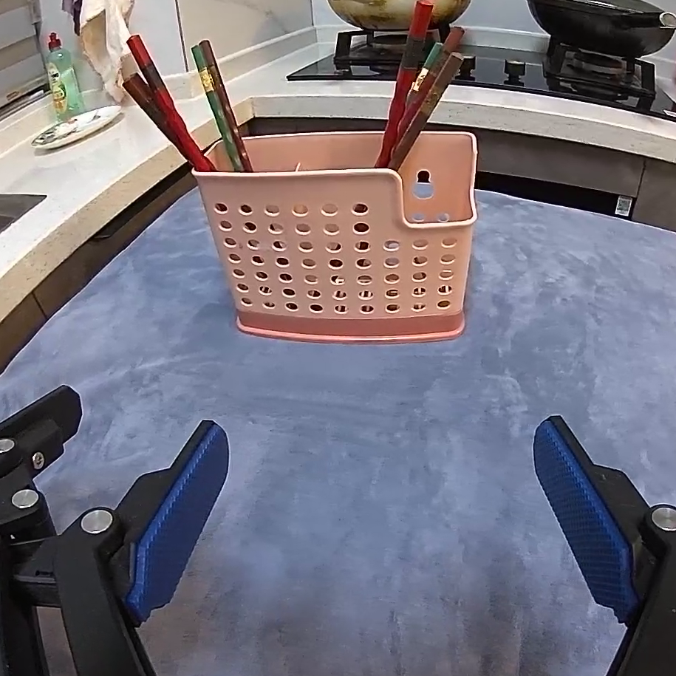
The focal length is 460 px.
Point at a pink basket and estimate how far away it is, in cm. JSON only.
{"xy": [331, 249], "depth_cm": 30.3}
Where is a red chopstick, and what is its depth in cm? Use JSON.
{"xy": [421, 19], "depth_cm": 19.5}
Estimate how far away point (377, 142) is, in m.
0.308
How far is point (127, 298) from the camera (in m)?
0.405
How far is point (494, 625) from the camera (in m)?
0.197
